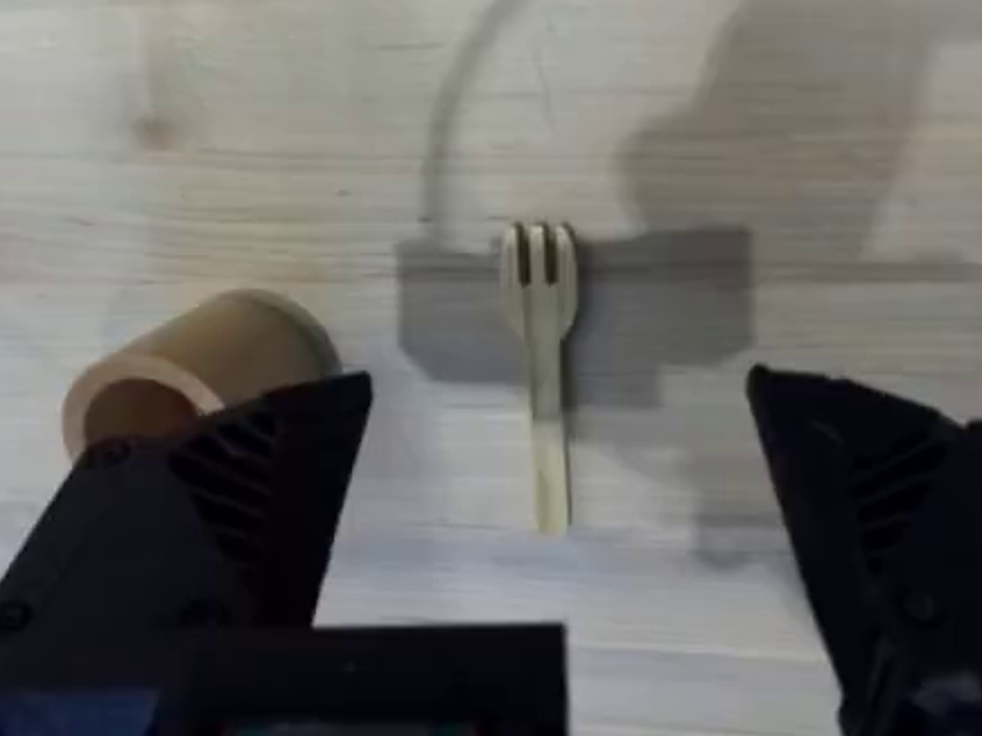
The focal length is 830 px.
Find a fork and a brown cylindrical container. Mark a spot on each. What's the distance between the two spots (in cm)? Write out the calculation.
Fork: at (538, 247), depth ≈ 26.6 cm
Brown cylindrical container: at (242, 346), depth ≈ 26.0 cm
Difference in the image plane ≈ 9.8 cm
Depth difference = 26.6 − 26.0 = 0.6 cm
Distance = √(difference in the image plane² + depth difference²) = √(9.8² + 0.6²) = 9.8 cm
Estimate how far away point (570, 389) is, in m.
0.282
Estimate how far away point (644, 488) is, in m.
0.290
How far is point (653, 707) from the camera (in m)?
0.320
